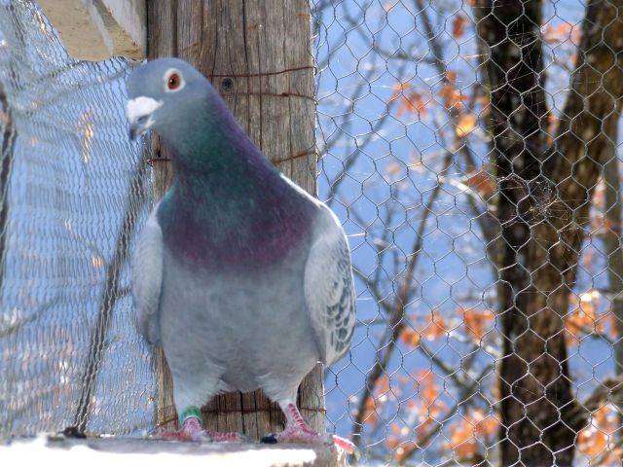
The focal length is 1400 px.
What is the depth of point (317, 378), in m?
0.924
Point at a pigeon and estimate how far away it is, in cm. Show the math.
Location: (234, 260)
Edge pixels: (172, 58), (289, 441)
Apparent size = sqrt((289 - 172)^2 + (441 - 58)^2) = 400 px
Actual size ≈ 24.0 cm
Distance = focal length * actual size / apparent size = 1400 * 24.0 / 400 = 84.0 cm
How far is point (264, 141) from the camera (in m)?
0.915
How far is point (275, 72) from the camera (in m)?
0.914
